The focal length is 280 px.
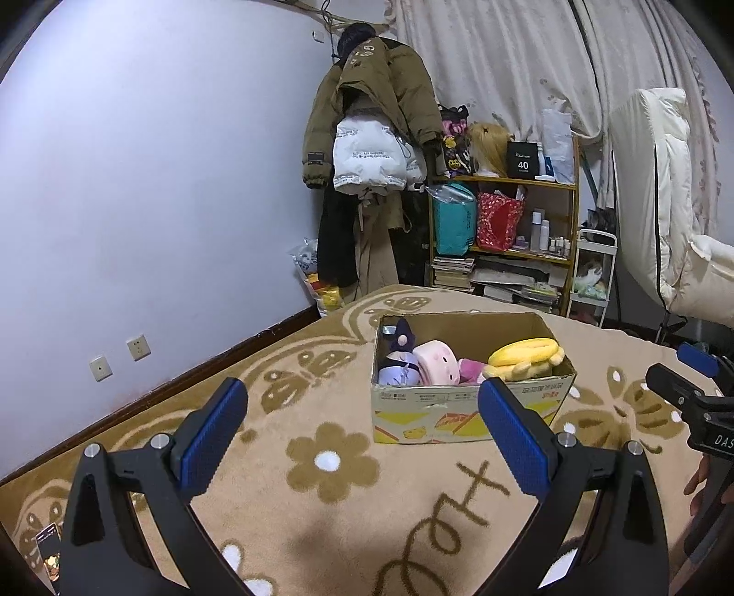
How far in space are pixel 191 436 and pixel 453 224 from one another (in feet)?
4.112

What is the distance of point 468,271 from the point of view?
1.251 m

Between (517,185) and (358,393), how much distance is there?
3.616 ft

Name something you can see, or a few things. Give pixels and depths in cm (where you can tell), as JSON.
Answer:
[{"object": "yellow plush", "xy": [525, 356], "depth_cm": 25.1}, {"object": "cluttered shelf", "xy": [505, 239], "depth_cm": 111.8}, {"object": "rack", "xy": [573, 229], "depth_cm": 93.1}, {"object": "white padded chair", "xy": [665, 206]}, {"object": "purple plush", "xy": [398, 362], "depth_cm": 34.1}, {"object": "phone", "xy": [48, 548]}]

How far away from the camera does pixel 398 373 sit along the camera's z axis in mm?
332

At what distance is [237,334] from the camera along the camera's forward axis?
1257 millimetres

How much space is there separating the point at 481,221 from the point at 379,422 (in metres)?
1.103

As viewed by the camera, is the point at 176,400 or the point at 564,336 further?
the point at 564,336

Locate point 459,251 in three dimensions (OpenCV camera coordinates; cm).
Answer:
(44.4, -21.9, 123.2)

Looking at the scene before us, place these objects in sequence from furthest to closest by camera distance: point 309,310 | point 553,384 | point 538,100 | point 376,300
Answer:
point 309,310 > point 538,100 > point 376,300 > point 553,384

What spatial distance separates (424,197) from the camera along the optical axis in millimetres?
1330

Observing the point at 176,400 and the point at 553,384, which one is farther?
the point at 176,400

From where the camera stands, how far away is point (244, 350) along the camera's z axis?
50.60 inches

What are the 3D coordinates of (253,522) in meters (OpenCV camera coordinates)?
(-0.118, 0.242, 0.219)

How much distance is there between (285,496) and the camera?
0.255 m

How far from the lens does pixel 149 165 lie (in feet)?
2.508

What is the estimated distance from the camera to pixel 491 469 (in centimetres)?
27.2

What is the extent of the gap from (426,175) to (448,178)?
0.341ft
